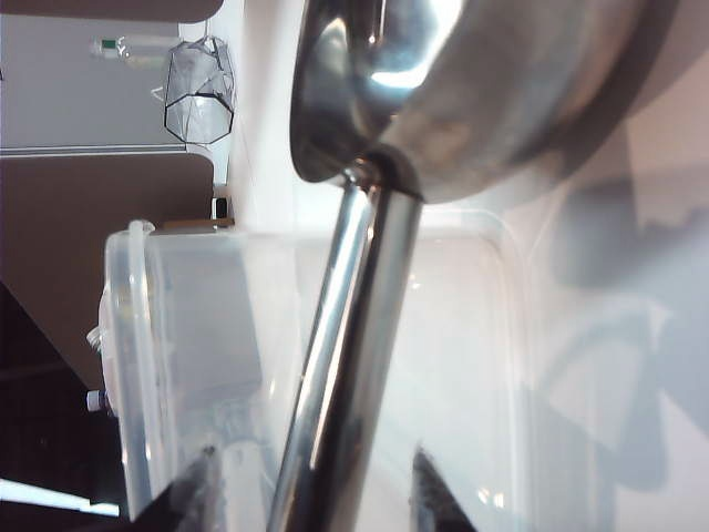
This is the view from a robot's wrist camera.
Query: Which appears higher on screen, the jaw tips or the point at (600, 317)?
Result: the point at (600, 317)
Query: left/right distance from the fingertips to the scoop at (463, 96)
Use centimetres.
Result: right by 2.6
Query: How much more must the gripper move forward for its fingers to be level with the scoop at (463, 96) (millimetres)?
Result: 29
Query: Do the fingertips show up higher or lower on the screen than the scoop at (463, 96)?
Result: lower
